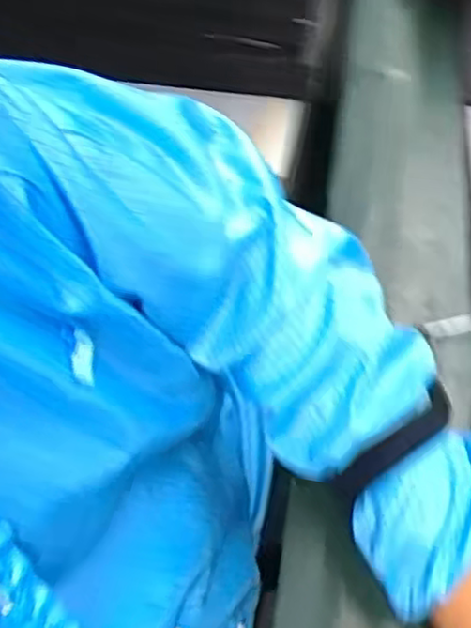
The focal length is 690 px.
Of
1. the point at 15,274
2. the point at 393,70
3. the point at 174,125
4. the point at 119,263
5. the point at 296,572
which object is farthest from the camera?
the point at 393,70

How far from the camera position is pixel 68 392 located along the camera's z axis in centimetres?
30.0

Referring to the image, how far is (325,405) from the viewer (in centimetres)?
38.2

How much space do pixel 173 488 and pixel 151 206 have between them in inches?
7.50

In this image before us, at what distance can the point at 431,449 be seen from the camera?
387 millimetres

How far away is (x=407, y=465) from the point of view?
0.379 m

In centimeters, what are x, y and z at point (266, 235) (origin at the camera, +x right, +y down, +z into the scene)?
(1.8, -4.4, 38.1)

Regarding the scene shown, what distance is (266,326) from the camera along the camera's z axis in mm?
379

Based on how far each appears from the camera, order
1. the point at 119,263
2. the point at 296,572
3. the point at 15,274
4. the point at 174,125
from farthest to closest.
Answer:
the point at 296,572, the point at 174,125, the point at 119,263, the point at 15,274

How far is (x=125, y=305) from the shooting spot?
322 millimetres

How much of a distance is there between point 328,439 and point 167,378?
0.305ft

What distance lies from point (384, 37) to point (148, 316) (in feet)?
1.526

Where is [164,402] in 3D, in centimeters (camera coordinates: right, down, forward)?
(-3.7, 4.6, 39.9)

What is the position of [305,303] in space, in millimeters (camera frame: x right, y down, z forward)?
(39, -6, 380)

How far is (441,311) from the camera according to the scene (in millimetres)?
537

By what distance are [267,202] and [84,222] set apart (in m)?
0.113

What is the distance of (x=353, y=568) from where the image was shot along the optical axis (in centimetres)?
49.2

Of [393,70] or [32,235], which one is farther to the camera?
[393,70]

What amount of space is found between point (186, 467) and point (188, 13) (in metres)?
0.444

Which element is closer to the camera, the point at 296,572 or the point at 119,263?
the point at 119,263

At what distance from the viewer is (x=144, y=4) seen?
2.183ft

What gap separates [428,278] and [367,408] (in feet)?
0.675
